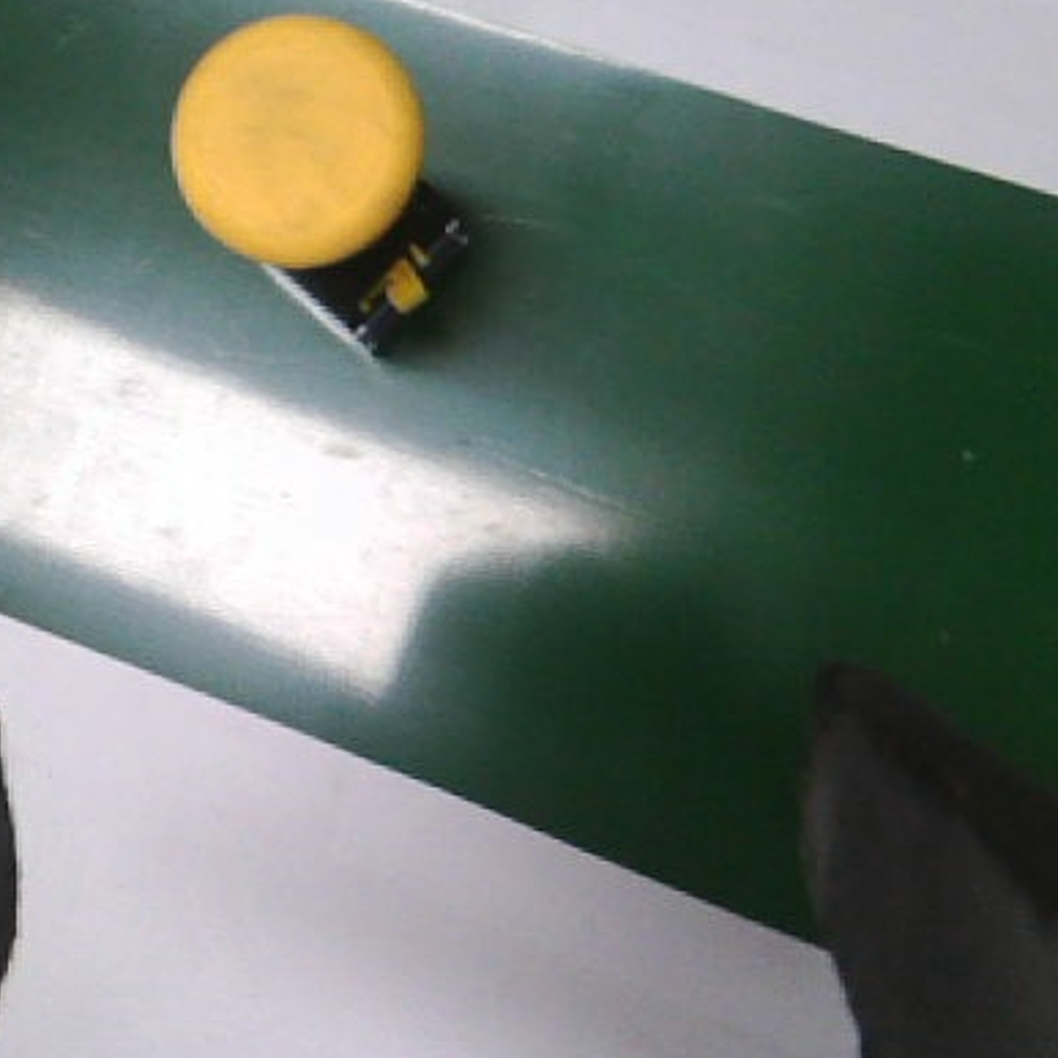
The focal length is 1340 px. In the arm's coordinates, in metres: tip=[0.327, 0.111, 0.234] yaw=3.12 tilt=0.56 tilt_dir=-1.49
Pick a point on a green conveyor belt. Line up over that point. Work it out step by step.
Green conveyor belt: pixel (769, 397)
Going straight down, the gripper lands at: (472, 734)
Offset right in the image ~ 0.060 m
Offset up in the image ~ 0.062 m
Image right, in the arm's axes = (cos(yaw), sin(yaw)) = (cos(3.12), sin(3.12)) = (-1.000, 0.022)
Image up, in the arm's axes = (-sin(yaw), cos(yaw)) = (-0.022, -1.000)
Move = offset right * image right + offset up * image up = 0.060 * (-1.000, 0.022) + 0.062 * (-0.022, -1.000) = (-0.061, -0.061) m
Goal = tip + move = (0.327, 0.111) + (-0.061, -0.061) = (0.266, 0.050) m
Distance to move = sqrt((-0.061)**2 + (-0.061)**2) = 0.086 m
Lined up already (within 0.02 m)? 0.086 >= 0.02, so no
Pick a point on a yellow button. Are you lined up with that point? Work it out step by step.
Yellow button: pixel (302, 121)
Going straight down, the gripper lands at: (472, 734)
Offset right in the image ~ -0.020 m
Offset up in the image ~ 0.090 m
Image right, in the arm's axes = (cos(yaw), sin(yaw)) = (cos(3.12), sin(3.12)) = (-1.000, 0.022)
Image up, in the arm's axes = (-sin(yaw), cos(yaw)) = (-0.022, -1.000)
Move = offset right * image right + offset up * image up = -0.020 * (-1.000, 0.022) + 0.090 * (-0.022, -1.000) = (0.018, -0.090) m
Goal = tip + move = (0.327, 0.111) + (0.018, -0.090) = (0.345, 0.021) m
Distance to move = sqrt(0.018**2 + (-0.090)**2) = 0.092 m
Lined up (within 0.02 m)? 0.092 >= 0.02, so no
